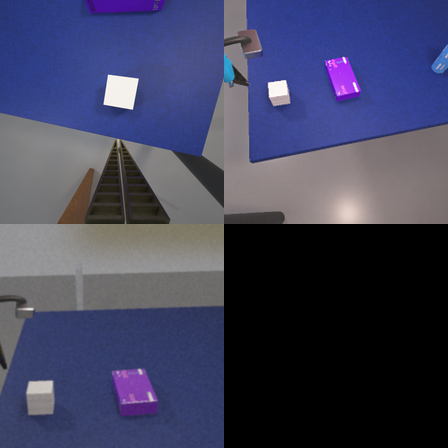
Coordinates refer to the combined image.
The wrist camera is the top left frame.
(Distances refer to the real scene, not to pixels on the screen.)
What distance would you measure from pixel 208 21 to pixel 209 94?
150 mm

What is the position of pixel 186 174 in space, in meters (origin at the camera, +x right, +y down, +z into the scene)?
(0.820, 0.695, 1.127)

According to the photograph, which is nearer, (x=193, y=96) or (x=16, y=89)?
(x=193, y=96)

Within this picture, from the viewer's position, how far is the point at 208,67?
220mm

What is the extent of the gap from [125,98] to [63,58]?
0.678 feet

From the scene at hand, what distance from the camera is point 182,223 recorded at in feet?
3.87

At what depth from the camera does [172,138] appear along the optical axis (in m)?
0.24

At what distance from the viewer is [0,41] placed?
296 millimetres

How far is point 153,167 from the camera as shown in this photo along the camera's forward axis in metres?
1.18

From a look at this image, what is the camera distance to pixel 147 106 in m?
0.25

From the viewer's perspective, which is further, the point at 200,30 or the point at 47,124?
the point at 47,124

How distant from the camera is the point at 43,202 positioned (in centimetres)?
147.3

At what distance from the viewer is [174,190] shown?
1.16m

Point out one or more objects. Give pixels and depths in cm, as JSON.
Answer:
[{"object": "block", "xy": [120, 91], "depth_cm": 19.6}]

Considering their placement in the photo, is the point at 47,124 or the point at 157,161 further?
the point at 47,124

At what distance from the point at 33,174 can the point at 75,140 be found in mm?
856

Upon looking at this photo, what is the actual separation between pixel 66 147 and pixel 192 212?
165.5cm

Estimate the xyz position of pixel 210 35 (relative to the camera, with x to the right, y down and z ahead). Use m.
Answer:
(0.207, -0.160, 0.215)
